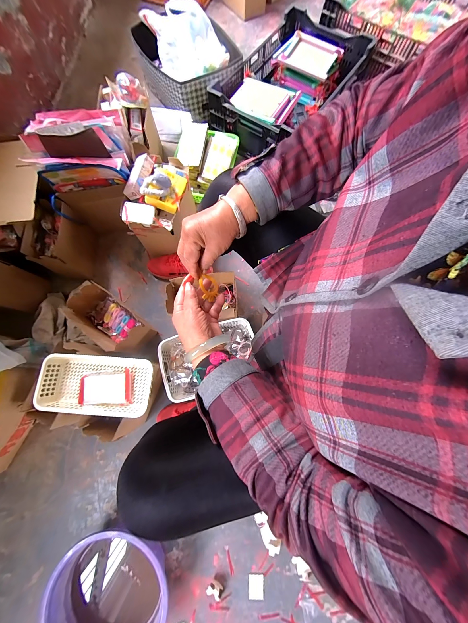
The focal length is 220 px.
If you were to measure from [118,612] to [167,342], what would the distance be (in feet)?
2.358

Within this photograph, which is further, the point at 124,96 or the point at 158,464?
the point at 124,96

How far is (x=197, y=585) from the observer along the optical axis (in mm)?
606

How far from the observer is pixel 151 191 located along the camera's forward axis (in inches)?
23.74

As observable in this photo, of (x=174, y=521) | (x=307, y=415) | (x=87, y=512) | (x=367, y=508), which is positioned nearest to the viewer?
(x=367, y=508)

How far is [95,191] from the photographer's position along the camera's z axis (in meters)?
0.690

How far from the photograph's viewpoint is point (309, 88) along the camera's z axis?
95.8 cm

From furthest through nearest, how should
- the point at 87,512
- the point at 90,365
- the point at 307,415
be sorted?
1. the point at 87,512
2. the point at 90,365
3. the point at 307,415

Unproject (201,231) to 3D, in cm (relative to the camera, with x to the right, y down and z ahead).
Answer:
(-4.4, -10.8, 29.2)

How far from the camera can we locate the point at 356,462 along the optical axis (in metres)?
0.153

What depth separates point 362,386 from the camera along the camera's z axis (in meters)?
0.147

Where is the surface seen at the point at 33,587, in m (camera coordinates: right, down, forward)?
(-0.562, 0.775, 0.611)

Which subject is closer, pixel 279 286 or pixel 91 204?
pixel 279 286

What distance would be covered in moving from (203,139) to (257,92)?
0.271 meters

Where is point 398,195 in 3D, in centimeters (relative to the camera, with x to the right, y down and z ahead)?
(14.3, -10.1, 18.9)

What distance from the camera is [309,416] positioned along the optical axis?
199mm

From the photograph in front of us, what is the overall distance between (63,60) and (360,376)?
6.373 feet

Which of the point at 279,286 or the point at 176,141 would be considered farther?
the point at 176,141

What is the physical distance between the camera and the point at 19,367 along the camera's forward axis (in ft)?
1.871

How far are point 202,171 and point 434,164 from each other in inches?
32.71

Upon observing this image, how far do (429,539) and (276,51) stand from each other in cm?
149.4

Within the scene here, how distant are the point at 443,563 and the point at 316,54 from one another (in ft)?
4.883

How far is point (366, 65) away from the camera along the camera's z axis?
903 millimetres
